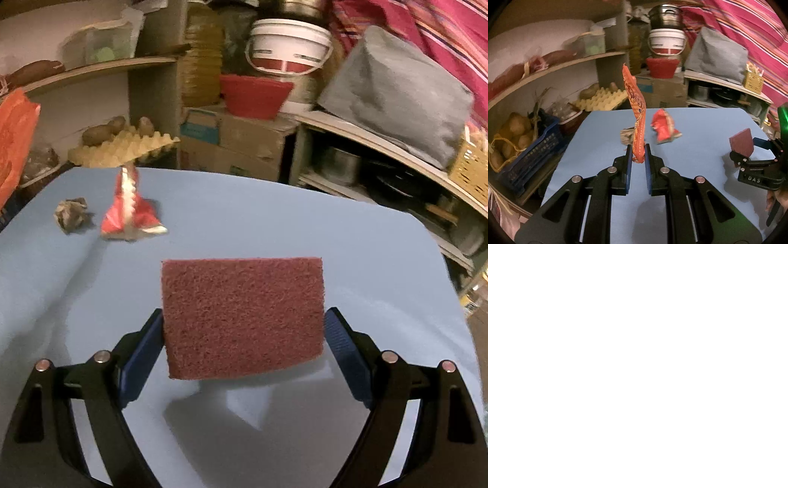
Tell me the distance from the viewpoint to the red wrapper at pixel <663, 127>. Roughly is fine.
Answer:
~29 centimeters
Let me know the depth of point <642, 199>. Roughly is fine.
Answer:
~17 centimeters
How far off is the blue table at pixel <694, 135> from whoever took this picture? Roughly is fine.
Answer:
~30 centimeters
